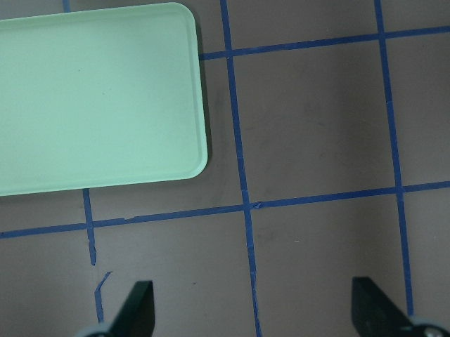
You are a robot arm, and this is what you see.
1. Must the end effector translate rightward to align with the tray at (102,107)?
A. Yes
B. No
B. No
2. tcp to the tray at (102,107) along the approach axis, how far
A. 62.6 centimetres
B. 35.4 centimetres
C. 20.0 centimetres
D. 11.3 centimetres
B. 35.4 centimetres
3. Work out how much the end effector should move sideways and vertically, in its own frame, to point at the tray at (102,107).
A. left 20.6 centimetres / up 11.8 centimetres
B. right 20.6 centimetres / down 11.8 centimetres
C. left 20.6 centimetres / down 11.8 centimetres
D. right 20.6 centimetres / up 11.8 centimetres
A. left 20.6 centimetres / up 11.8 centimetres
